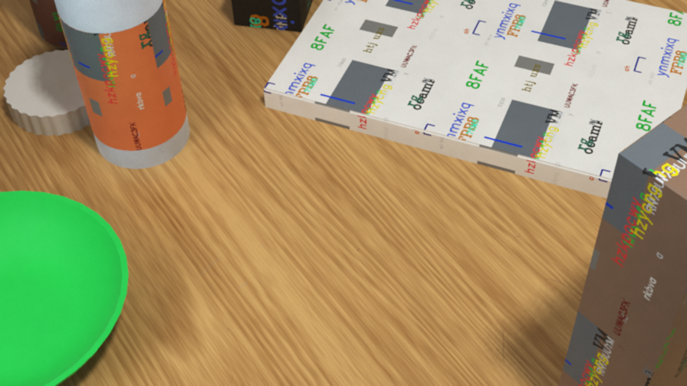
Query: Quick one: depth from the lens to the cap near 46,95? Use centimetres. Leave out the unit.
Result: 59.7
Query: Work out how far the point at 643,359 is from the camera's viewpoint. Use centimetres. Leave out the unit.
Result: 38.7
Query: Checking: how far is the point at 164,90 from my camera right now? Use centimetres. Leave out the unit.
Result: 54.6
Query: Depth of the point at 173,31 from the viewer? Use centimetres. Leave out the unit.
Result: 65.9
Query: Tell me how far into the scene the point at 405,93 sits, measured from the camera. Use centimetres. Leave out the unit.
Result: 59.1
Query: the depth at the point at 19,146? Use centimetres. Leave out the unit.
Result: 59.0
